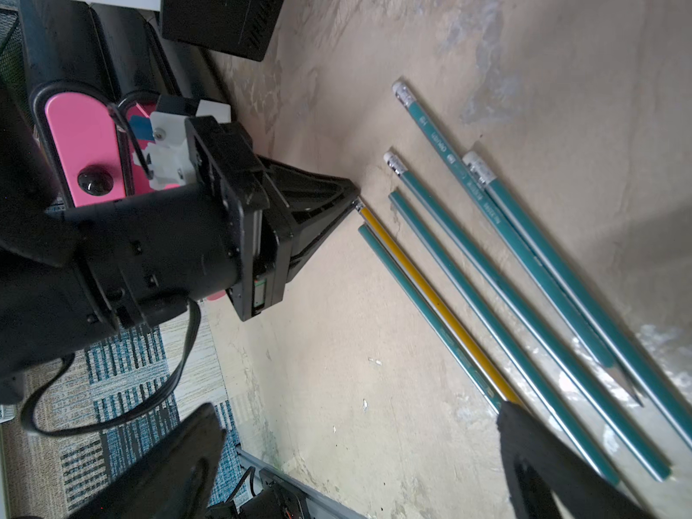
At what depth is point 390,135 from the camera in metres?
0.19

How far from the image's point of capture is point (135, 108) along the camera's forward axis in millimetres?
322

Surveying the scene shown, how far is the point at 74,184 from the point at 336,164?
32.3 cm

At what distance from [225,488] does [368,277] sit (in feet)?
2.59

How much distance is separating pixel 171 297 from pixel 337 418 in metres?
0.23

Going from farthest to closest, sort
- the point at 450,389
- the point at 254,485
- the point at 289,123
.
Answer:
the point at 254,485 → the point at 289,123 → the point at 450,389

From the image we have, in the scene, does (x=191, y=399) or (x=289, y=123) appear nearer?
(x=289, y=123)

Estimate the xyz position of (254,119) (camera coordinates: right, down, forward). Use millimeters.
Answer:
(-106, -153, 346)

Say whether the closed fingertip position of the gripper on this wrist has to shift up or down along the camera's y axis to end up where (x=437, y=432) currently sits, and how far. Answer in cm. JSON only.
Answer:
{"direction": "down", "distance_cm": 6.3}

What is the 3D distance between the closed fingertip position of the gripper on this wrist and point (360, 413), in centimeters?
20.1

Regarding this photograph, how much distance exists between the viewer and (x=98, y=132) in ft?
1.05

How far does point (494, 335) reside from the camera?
0.498ft

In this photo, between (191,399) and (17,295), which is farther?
(191,399)

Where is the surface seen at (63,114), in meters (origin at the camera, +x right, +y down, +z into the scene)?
(-0.275, -0.132, 0.295)

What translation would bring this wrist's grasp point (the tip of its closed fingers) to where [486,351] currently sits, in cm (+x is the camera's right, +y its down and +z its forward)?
(7.5, -0.1, 6.6)

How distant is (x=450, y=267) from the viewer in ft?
0.55

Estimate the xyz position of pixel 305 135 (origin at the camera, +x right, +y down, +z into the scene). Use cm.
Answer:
(-3.6, -10.6, 26.7)

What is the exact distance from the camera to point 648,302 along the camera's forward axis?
4.17 inches

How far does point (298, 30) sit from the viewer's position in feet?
0.82

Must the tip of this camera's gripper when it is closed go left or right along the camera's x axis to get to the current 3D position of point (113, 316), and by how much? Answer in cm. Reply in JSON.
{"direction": "left", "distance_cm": 11.0}

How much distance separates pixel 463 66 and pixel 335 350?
240 millimetres

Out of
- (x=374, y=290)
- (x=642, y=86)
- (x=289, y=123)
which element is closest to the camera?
(x=642, y=86)

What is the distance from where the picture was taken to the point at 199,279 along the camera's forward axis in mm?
155

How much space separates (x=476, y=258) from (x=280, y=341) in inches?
12.39

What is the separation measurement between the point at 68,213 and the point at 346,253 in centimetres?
17.0

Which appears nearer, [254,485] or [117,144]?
[117,144]

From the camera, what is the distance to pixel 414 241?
18.9 centimetres
